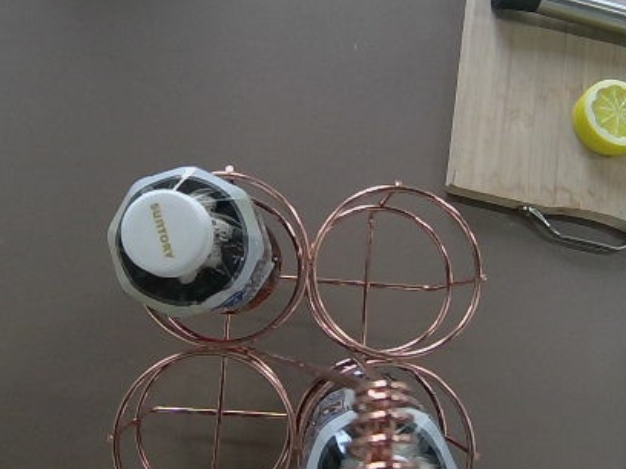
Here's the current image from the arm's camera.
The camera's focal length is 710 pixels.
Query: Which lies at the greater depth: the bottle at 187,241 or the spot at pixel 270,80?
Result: The spot at pixel 270,80, I'd say.
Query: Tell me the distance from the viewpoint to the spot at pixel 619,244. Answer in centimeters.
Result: The camera is 57.7 centimeters from the spot at pixel 619,244.
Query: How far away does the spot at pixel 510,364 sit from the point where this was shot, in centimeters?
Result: 53.1 centimeters.
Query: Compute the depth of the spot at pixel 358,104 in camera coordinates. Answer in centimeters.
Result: Roughly 57.4 centimeters from the viewpoint.
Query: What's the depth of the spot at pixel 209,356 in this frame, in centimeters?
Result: The depth is 49.5 centimeters.
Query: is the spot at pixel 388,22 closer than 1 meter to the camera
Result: Yes.
